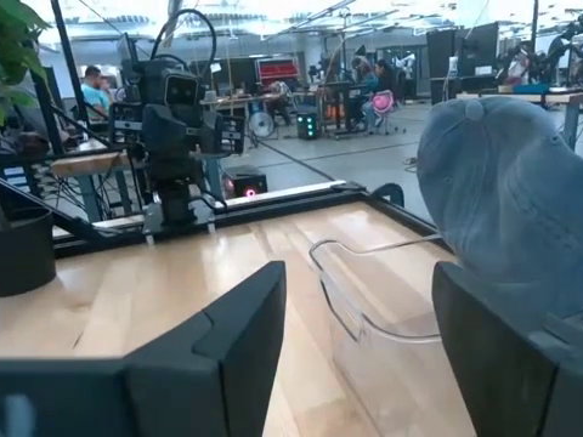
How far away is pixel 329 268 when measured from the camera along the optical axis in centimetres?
54.8

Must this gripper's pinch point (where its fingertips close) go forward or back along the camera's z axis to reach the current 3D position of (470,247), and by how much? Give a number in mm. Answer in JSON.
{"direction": "forward", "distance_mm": 198}

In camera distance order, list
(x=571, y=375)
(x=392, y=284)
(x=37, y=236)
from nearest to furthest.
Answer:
(x=571, y=375), (x=392, y=284), (x=37, y=236)

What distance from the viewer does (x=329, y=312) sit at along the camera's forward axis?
17.51 inches

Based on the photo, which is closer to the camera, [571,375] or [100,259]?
[571,375]

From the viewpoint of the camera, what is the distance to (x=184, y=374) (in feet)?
0.167

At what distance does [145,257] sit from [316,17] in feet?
16.827

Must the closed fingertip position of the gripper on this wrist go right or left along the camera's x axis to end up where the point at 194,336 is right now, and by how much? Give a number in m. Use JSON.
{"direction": "left", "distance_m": 0.036}

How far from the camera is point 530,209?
24.3 centimetres

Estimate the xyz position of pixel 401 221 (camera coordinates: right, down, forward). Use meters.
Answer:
(0.194, 0.005, 0.682)

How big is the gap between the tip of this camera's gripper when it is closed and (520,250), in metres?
0.207

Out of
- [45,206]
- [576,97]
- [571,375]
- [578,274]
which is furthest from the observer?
[576,97]

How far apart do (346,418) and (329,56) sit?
5380mm

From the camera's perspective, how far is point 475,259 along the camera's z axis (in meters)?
0.301

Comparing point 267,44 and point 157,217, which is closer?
point 157,217

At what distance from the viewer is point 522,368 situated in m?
0.064

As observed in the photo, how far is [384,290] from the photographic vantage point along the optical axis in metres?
0.476

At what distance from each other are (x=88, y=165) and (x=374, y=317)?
184.9 cm

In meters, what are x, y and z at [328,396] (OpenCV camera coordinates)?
(0.031, 0.148, 0.325)

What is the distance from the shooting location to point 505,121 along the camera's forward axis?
0.265 meters

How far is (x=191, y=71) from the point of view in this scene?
60.0 cm

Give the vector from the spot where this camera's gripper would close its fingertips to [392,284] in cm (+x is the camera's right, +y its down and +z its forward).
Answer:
(10.8, 6.4, 37.9)

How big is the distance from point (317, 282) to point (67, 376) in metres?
0.488

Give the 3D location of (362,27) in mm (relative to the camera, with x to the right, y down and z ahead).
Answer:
(925, -2482, 5052)

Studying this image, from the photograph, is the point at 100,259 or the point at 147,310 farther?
the point at 100,259

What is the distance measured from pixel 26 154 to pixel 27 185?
0.179 meters
